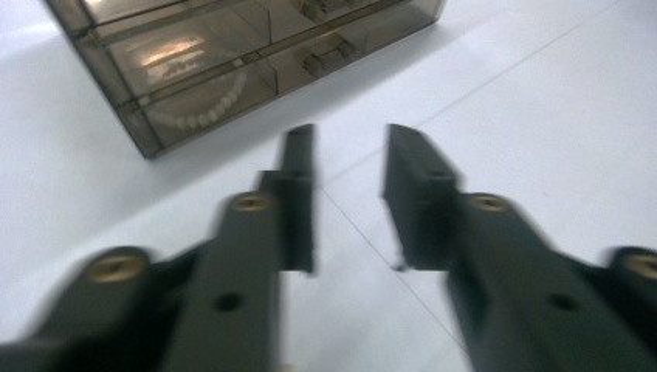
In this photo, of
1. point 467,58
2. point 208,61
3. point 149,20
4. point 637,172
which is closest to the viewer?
point 149,20

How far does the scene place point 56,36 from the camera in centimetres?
21.8

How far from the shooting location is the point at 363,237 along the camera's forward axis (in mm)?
162

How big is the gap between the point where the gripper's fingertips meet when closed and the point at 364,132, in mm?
95

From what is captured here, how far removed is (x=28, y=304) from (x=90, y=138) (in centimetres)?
8.6

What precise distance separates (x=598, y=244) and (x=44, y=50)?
1.118 feet

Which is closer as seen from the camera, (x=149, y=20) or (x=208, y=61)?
(x=149, y=20)

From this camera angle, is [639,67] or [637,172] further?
[639,67]

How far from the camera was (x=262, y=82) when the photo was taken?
0.186 metres

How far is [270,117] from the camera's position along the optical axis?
19.7cm

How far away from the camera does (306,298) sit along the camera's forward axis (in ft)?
0.472

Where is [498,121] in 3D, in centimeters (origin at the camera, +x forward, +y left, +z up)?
(21.2, -10.7, 4.1)

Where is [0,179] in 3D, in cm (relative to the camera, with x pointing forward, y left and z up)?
(16.0, 15.7, 0.3)

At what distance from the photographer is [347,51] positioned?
0.212 meters

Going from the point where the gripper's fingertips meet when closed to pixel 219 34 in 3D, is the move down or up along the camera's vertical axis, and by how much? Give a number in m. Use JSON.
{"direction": "up", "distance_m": 0.064}

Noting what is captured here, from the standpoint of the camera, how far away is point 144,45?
0.133 meters

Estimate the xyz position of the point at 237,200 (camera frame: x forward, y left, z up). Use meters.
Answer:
(0.082, 0.022, -0.004)

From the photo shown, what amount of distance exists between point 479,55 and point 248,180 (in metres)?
0.194

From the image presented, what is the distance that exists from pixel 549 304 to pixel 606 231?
16.6cm

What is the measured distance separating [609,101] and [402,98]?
0.149 m

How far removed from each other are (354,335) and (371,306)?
14mm

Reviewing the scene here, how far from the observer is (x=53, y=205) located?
15.5 cm

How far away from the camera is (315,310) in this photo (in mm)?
142

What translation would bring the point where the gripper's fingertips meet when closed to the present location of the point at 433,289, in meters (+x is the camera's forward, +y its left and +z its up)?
(0.044, -0.042, -0.051)

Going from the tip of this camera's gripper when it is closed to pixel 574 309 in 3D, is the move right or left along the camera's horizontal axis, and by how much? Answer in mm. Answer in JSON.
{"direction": "right", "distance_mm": 34}

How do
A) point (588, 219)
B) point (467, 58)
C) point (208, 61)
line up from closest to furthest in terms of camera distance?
point (208, 61) < point (588, 219) < point (467, 58)

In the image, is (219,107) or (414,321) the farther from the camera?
(219,107)
